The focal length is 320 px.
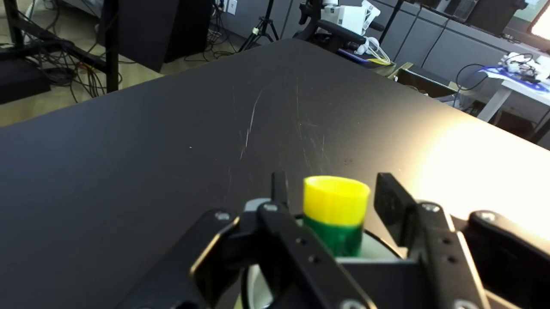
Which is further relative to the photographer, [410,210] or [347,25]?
[347,25]

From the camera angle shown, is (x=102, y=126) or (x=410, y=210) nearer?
(x=410, y=210)

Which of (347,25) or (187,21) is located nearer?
(347,25)

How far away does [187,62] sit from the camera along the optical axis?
2.372m

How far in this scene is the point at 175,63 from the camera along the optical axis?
230.1cm

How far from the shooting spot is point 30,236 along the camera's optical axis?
220mm

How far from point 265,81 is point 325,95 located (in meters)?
0.109

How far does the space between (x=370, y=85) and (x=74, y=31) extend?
2.335 meters

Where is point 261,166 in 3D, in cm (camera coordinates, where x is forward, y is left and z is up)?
(35.0, 1.7, -1.1)

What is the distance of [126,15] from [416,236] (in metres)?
2.359

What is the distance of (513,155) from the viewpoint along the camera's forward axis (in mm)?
580

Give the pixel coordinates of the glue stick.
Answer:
[336,205]

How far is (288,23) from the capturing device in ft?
8.765

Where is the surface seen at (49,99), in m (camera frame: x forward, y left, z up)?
(1.541, 1.111, 0.280)

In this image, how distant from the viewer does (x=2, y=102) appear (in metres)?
1.418

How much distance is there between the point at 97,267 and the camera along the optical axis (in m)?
0.216

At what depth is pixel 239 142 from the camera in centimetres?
37.6

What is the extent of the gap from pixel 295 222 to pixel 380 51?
2014 millimetres
